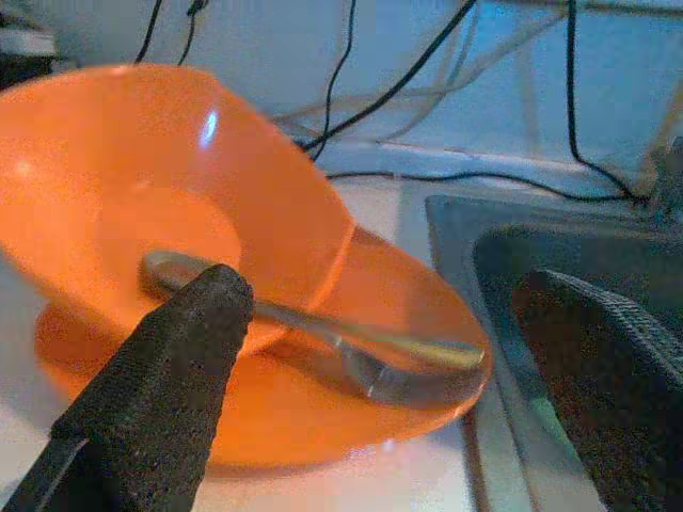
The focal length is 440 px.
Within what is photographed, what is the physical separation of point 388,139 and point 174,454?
1.602ft

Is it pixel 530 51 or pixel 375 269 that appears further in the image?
pixel 530 51

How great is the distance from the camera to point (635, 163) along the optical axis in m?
0.486

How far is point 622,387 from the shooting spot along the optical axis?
0.067 meters

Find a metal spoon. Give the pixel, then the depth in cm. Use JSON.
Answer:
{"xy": [352, 347], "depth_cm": 22.1}

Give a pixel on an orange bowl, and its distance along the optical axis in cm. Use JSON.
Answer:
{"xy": [160, 203], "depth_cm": 28.1}

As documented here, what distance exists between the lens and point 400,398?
202 mm

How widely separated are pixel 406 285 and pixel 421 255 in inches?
3.21

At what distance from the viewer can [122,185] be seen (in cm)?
26.5

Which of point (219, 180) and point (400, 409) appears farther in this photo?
point (219, 180)

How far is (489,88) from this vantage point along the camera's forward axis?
0.471 meters

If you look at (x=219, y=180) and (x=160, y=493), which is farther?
(x=219, y=180)

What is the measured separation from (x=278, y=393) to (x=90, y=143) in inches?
6.97

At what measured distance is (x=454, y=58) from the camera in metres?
0.452

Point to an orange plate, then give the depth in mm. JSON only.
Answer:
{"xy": [352, 416], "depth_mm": 194}

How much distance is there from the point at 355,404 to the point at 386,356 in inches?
1.24

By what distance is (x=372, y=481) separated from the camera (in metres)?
0.177

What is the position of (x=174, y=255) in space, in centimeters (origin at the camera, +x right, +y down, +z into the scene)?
(-10.5, 0.1, 26.7)

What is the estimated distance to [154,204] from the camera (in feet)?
0.910

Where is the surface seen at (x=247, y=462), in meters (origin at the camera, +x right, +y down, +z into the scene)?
(-0.038, 0.081, 0.167)
